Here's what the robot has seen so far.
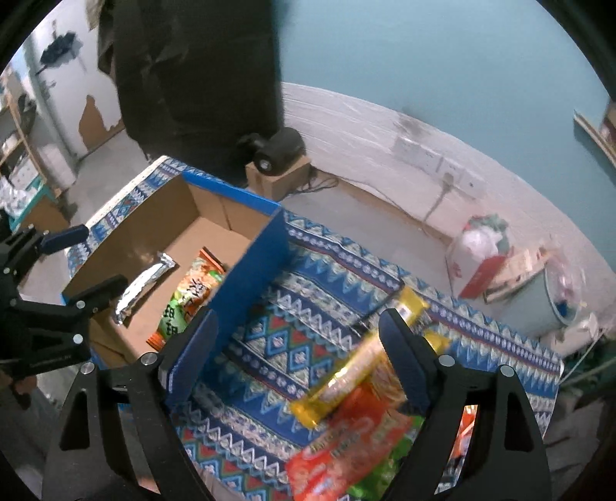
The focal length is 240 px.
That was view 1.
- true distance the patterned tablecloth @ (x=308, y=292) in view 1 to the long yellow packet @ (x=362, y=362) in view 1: 123 millimeters
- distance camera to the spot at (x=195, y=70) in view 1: 505 millimeters
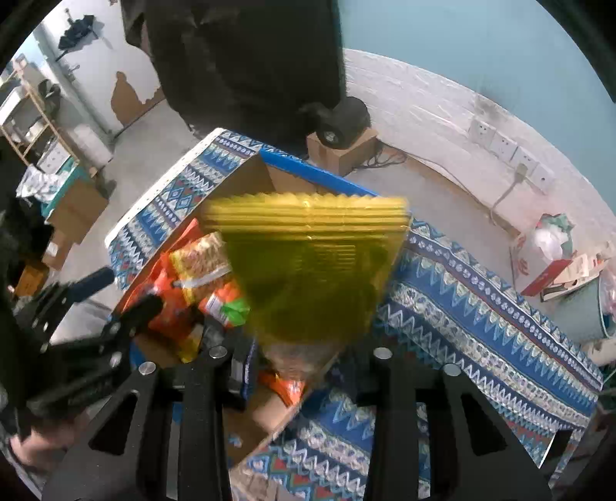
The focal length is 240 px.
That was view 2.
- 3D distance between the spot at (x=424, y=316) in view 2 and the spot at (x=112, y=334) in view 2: 312 millimeters
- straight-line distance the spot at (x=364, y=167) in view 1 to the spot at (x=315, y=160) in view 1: 240 millimeters
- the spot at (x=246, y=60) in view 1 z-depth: 604 millimeters
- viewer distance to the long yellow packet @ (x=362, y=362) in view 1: 250 millimeters
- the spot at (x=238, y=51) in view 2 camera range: 429 millimeters
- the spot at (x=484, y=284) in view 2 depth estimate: 254 millimeters
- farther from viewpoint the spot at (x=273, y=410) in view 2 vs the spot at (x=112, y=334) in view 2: The spot at (x=273, y=410) in view 2
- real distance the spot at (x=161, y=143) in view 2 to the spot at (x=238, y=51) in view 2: 1186 millimeters
